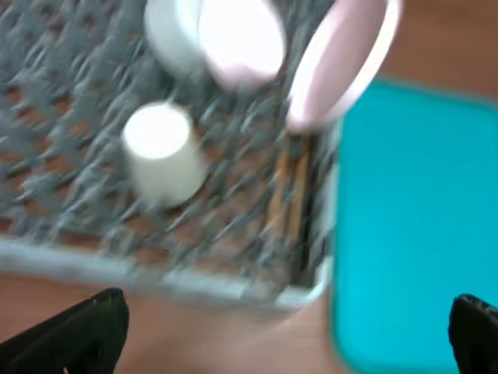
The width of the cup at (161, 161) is 2.6 inches.
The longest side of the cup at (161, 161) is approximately 4.3 inches.
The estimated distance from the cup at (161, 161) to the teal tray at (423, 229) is 13.5 inches.
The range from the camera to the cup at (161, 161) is 11.8 inches.
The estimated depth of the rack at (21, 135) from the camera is 15.1 inches.
